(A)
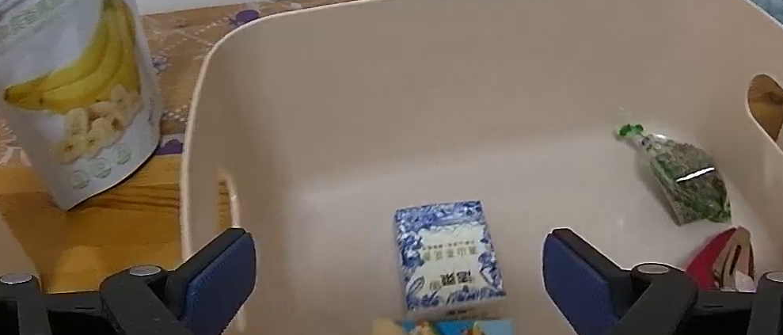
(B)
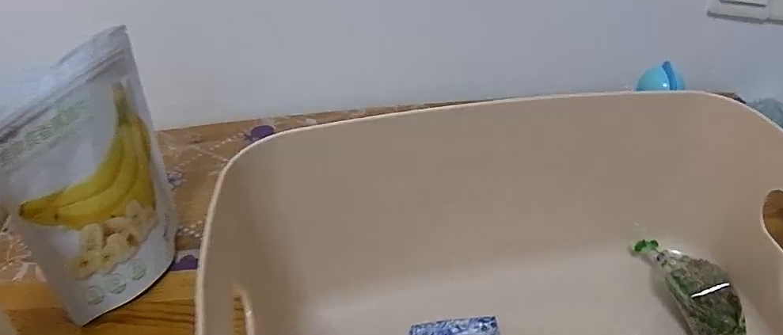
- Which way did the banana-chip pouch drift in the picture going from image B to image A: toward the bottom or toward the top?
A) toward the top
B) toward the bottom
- A)
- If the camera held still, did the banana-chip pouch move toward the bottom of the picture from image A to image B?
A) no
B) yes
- B)
